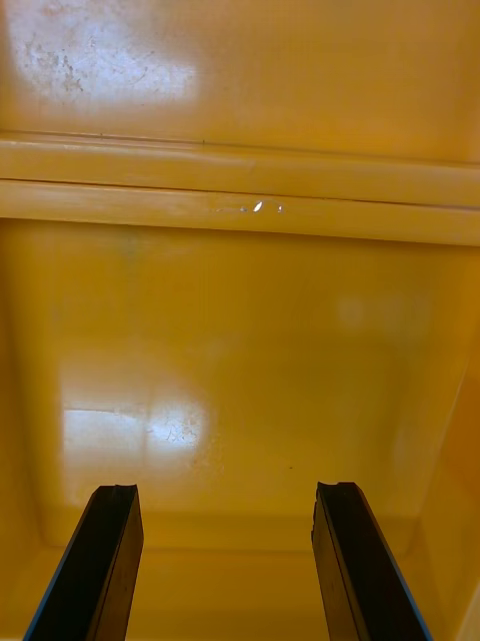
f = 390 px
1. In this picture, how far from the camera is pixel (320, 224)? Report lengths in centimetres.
16.5
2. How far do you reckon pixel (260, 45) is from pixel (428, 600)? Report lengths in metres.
0.393
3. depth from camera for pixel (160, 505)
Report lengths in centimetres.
30.0
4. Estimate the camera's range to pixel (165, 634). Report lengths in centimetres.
28.0
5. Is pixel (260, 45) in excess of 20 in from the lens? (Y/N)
N
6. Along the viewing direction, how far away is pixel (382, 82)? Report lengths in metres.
0.203
